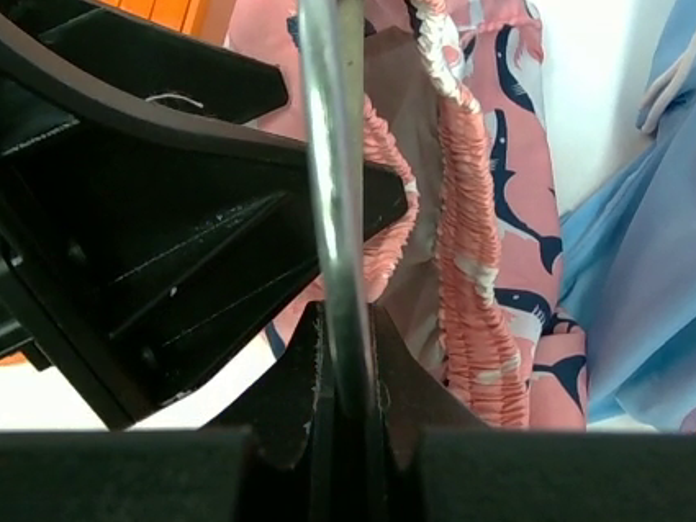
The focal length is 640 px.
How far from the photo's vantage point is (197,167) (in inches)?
5.08

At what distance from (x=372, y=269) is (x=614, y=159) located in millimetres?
408

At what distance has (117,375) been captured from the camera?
130 millimetres

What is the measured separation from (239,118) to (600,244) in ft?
1.04

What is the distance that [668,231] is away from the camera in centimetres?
33.2

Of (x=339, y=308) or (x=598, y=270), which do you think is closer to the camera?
(x=339, y=308)

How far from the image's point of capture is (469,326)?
209mm

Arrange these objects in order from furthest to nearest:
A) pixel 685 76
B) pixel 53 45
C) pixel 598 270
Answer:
pixel 598 270 → pixel 685 76 → pixel 53 45

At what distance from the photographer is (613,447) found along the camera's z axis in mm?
34

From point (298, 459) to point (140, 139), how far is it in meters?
0.07

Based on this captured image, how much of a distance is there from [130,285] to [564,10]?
519 millimetres

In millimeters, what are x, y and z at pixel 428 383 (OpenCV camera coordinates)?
(12, 18, 96)

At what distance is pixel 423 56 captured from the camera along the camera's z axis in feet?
0.52

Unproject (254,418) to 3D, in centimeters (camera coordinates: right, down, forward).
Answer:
(-1.2, 2.0, 8.3)

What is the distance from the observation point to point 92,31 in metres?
0.19

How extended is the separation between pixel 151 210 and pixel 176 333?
0.109 ft

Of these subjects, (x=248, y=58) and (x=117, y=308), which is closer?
(x=117, y=308)

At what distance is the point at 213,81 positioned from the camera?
215mm

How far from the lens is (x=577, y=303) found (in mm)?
456

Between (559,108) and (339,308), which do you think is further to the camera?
(559,108)

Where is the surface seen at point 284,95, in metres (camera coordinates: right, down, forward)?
(-0.023, -0.060, 0.230)

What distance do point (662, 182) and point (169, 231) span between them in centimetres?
34.3

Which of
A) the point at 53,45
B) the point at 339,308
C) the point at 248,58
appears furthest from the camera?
the point at 248,58
